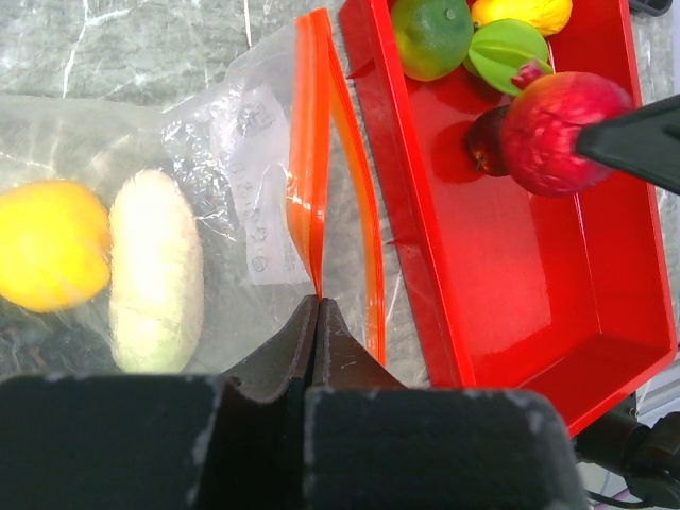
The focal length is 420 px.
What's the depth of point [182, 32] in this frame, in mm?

301

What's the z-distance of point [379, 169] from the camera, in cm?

36.1

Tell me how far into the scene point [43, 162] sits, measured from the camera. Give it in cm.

26.8

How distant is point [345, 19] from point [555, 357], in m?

0.421

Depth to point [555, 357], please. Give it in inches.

18.9

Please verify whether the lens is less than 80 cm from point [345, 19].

Yes.

